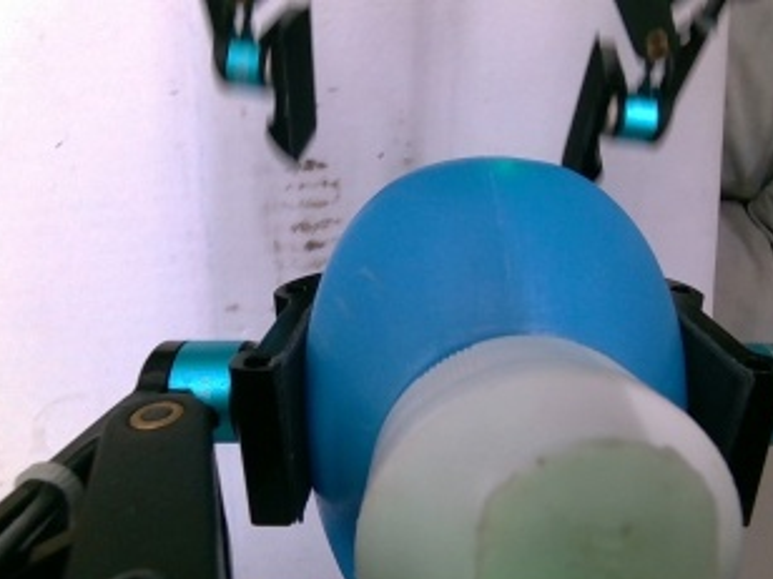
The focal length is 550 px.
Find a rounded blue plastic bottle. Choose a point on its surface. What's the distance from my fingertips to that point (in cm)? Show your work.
Where the fingertips would meet: pixel (480, 336), depth ≈ 11.4 cm
Rounded blue plastic bottle: pixel (490, 249), depth ≈ 8.1 cm
Ahead = object depth − fingertip depth = 8.1 − 11.4 = -3.3 cm
Right of the fingertips ≈ -0.1 cm
Down from the fingertips ≈ -1.5 cm
Total distance = √(ahead² + right² + down²) = √((-3.3)² + (-0.1)² + (-1.5)²) = 3.6 cm
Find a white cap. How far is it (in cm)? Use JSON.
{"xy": [550, 495], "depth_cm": 5.1}
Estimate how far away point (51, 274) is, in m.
0.315
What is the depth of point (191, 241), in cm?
31.5
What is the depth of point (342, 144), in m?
0.309
